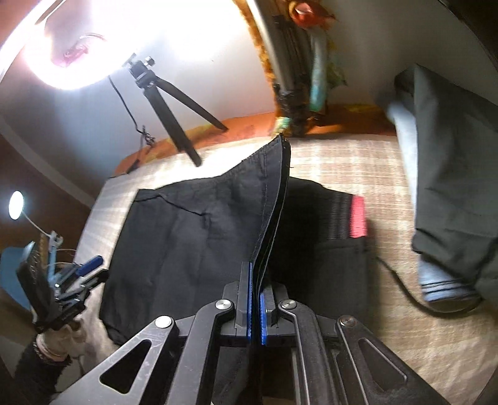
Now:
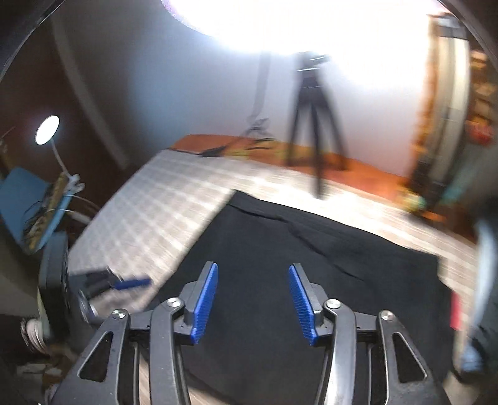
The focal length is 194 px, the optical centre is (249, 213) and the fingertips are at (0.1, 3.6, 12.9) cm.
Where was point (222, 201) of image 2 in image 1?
[131, 202]
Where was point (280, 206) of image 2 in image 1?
[165, 186]
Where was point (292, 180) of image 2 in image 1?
[179, 161]
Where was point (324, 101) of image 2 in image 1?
[165, 91]
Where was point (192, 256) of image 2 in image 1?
[117, 248]
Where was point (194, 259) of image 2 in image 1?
[119, 249]
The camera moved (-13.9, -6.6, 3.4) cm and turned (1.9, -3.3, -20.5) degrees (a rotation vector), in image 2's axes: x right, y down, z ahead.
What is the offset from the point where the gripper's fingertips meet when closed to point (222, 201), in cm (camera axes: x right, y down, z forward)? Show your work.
Match in image 1: (131, 202)
Lens distortion: too large to triangulate
Estimated depth ≈ 33.1 cm
Right of the camera ≈ -4.8 cm
Down from the camera ≈ -2.2 cm
From the fingertips = (right, down, depth) - fingertips = (-4.8, -2.2, 33.1) - (0.1, 3.6, 12.9) = (-4.9, -5.8, 20.2) cm
Is that point where the fingertips would close? no
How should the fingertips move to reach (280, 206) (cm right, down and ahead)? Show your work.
Match in image 1: (165, 186)
Lens distortion: small
With the camera's turn undone = (165, 186) rotated by (-1.9, 3.3, 20.5) degrees = (191, 168)
Parallax in x = 191 - 280 = -89 px
Pixels from centre = 191 - 249 = -58 px
Depth = (focal length · move right - pixels from centre · move ahead) / parallax = (194 · (-13.9) - (-58) · 3.4) / (-89) = (-2696.6 - (-197.2)) / (-89) = -2499.4 / (-89) = 28.1 cm
Right of the camera = (x - centre x) · depth / focal length = (280 - 249) · 28.1 / 194 = 4.5 cm
Down from the camera = (y - centre y) · depth / focal length = (206 - 213) · 28.1 / 194 = -1.0 cm
From the fingertips = (right, down, depth) - fingertips = (4.5, -1.0, 28.1) - (0.1, 3.6, 12.9) = (4.4, -4.6, 15.2) cm
Is that point where the fingertips would close? no
